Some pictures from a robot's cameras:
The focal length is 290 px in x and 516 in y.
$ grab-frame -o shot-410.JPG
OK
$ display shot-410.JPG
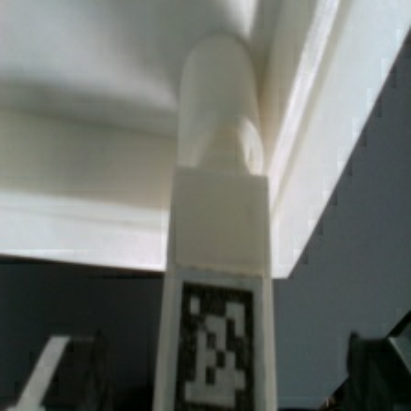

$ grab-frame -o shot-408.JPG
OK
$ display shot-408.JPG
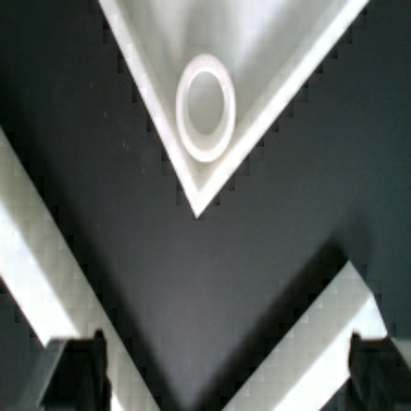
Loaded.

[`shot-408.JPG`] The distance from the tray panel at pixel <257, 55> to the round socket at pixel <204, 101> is 3.6 cm.
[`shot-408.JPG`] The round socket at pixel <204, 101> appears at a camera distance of 18.2 cm.
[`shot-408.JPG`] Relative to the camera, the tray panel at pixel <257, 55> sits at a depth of 17.9 cm.
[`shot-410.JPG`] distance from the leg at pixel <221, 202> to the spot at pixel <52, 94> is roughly 8.4 cm
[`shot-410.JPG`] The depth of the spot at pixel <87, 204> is 12.0 cm.
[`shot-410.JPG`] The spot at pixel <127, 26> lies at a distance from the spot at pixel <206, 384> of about 8.2 cm.
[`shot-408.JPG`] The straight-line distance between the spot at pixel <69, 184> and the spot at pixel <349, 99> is 18.4 cm.
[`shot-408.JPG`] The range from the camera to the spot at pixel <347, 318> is 18.5 cm.
